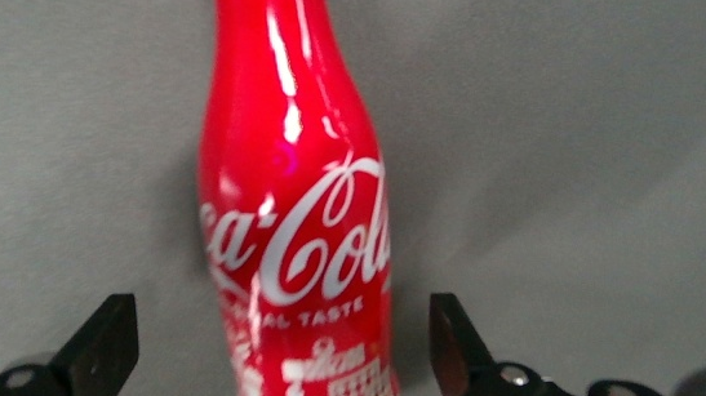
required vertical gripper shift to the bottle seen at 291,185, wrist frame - 1.8 inches up.
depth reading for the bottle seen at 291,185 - 4.4 inches.
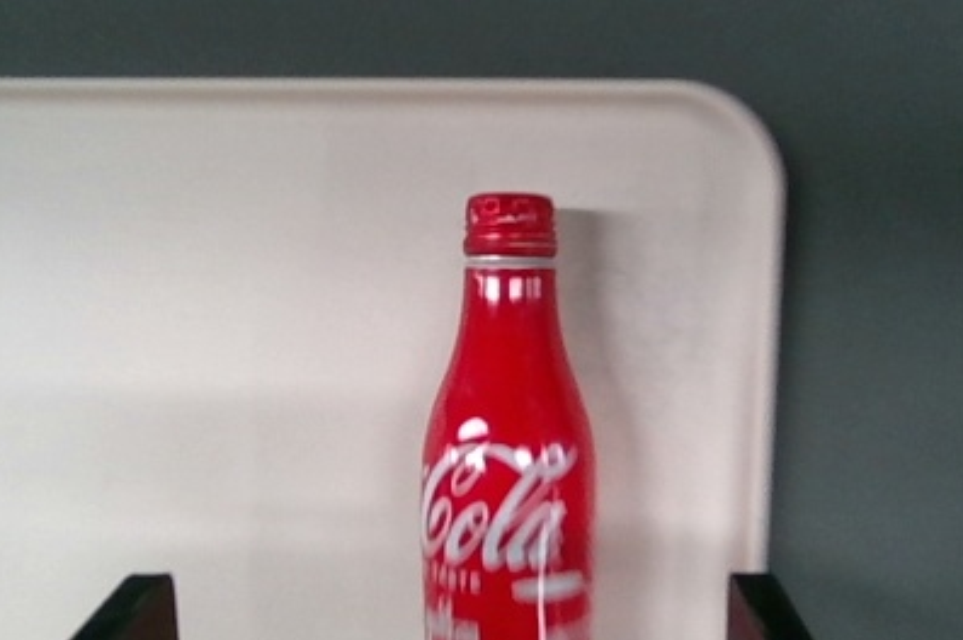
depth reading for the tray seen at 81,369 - 14.0 inches.
